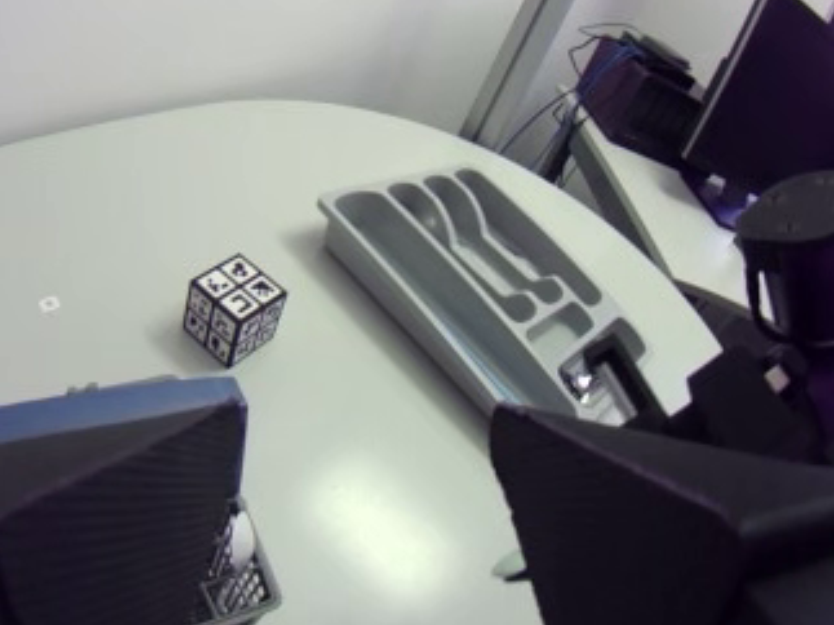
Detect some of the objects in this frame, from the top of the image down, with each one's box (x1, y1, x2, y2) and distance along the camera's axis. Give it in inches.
1. gray cutlery tray: [318, 168, 646, 424]; 25.4 in
2. black and white cube: [183, 256, 287, 367]; 18.1 in

